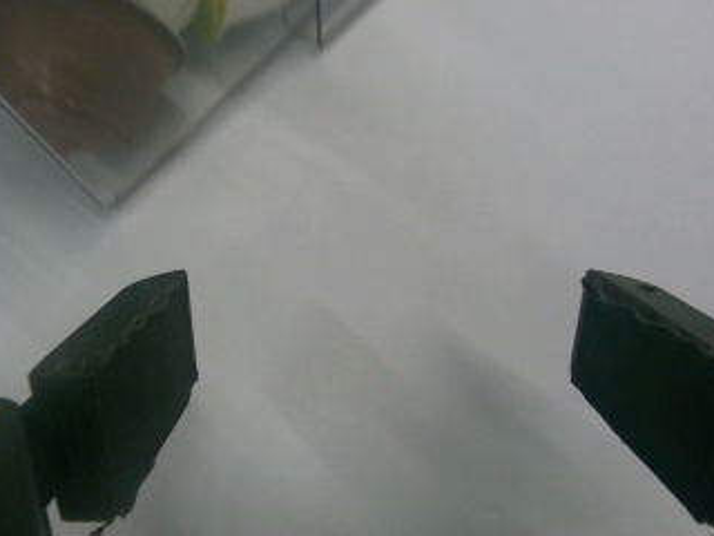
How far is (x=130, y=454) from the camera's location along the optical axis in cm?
6.9

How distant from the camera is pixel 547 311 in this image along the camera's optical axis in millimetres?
136

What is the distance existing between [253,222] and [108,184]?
4.4 centimetres

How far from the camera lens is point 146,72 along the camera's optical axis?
128mm

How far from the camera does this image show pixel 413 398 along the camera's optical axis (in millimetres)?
124

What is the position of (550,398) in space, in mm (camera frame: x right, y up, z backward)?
(49, -33, -125)

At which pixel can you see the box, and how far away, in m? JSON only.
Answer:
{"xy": [108, 144], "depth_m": 0.131}

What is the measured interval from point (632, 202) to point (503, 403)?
7.8cm

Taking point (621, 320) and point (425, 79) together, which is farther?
point (425, 79)

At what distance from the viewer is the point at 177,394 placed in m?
0.085

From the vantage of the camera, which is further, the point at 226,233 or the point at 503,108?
the point at 503,108

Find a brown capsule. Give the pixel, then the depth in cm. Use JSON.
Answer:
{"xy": [81, 56], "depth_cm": 11.2}

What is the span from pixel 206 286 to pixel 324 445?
5.4 centimetres

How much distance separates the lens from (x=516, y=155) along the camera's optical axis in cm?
15.8

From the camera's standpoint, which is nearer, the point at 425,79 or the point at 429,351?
the point at 429,351

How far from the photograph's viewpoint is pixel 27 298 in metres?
0.130

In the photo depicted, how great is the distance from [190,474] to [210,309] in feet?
0.138

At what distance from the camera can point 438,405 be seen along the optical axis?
4.86 inches

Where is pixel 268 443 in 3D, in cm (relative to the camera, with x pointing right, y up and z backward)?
(-2.2, -4.3, -11.8)
